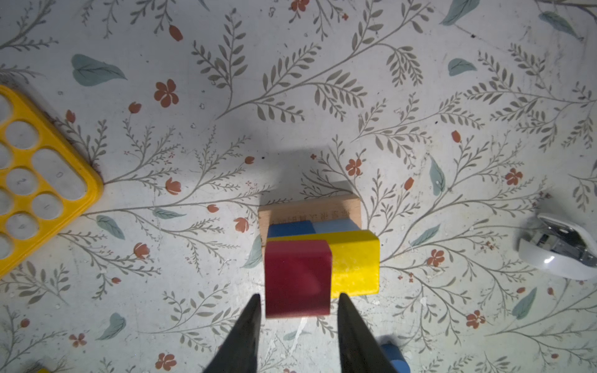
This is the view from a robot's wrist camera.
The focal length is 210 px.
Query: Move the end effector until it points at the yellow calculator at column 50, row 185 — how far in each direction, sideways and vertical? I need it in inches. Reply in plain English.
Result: To line the gripper up with the yellow calculator at column 50, row 185, it should move 6.3 inches left and 1.1 inches up.
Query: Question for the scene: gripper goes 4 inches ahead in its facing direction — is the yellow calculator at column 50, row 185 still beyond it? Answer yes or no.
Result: no
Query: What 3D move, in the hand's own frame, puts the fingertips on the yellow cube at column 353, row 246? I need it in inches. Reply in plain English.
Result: The displacement from the fingertips to the yellow cube at column 353, row 246 in the end-effector frame is 1.1 inches right, 0.5 inches up and 0.8 inches forward.
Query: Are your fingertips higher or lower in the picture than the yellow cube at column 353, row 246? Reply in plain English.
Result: The fingertips are lower in the picture.
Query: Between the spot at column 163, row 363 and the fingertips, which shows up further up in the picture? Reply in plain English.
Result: In the picture, the fingertips appear further up.
